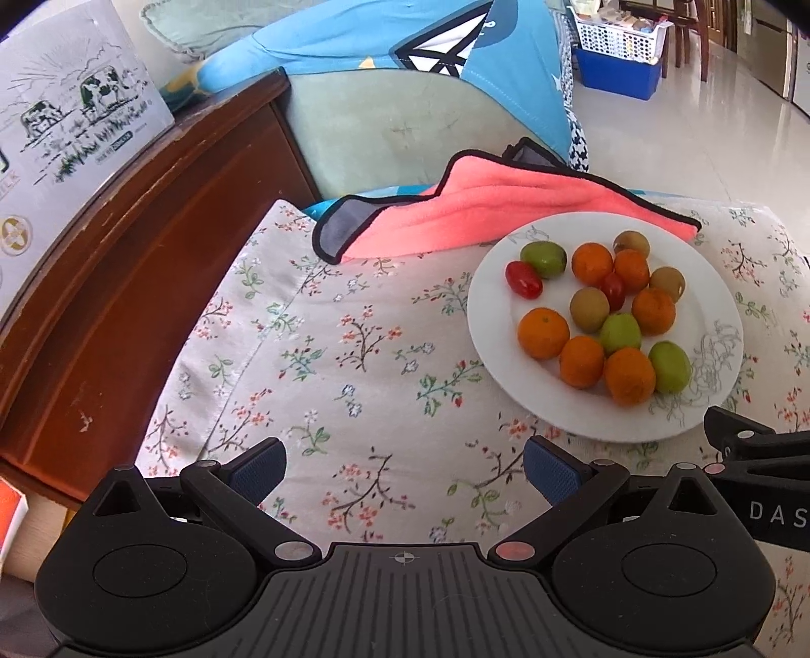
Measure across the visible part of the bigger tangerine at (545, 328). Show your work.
True size ≈ 3.2 cm
Opposite edges: (528, 355), (556, 311)
Size in pixels = √((556 − 528)² + (355 − 311)²) = 52 px
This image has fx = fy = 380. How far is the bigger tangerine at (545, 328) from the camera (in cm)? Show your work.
Distance = focal length × true size / size in pixels = 380 × 3.2 / 52 = 23.4 cm
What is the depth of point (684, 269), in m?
0.231
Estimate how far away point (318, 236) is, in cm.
36.5
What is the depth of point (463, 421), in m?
0.223
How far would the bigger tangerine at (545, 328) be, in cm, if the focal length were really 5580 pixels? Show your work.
Distance = focal length × true size / size in pixels = 5580 × 3.2 / 52 = 343.4 cm
